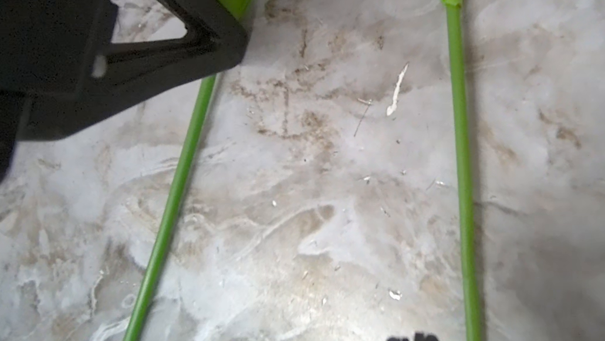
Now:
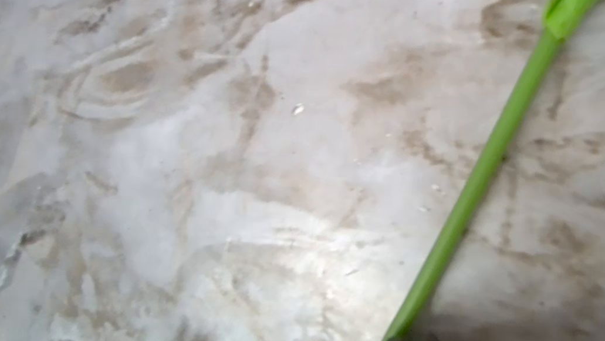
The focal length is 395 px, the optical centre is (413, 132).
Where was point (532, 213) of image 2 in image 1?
[296, 111]
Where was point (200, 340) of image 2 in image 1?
[120, 248]
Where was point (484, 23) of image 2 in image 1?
[266, 11]
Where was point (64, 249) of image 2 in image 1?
[25, 218]
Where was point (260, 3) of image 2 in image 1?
[145, 23]
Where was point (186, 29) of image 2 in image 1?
hidden
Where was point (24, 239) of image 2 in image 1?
out of view
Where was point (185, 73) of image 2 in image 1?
hidden
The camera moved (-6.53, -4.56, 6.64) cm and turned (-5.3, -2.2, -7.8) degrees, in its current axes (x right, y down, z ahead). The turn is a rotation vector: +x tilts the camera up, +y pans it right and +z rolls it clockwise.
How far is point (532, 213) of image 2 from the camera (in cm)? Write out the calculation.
Same point in image 1: (296, 111)
Lens distortion: small
Without the rotation = (296, 111) rotated by (5.3, 2.2, 7.8) degrees = (317, 60)
Parallax in x = 317 - 532 = -215 px
Pixels from centre = 317 - 413 = -96 px
Depth = (focal length × move right - pixels from centre × move ahead) / parallax = (395 × (-6.53) - (-96) × 6.64) / (-215) = (-2579.35 - (-637.44)) / (-215) = -1941.91 / (-215) = 9.0 cm
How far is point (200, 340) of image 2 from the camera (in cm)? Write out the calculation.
Same point in image 1: (120, 248)
Lens distortion: small, but non-square pixels can throw off triangulation
Depth by eye ≈ 12.2 cm
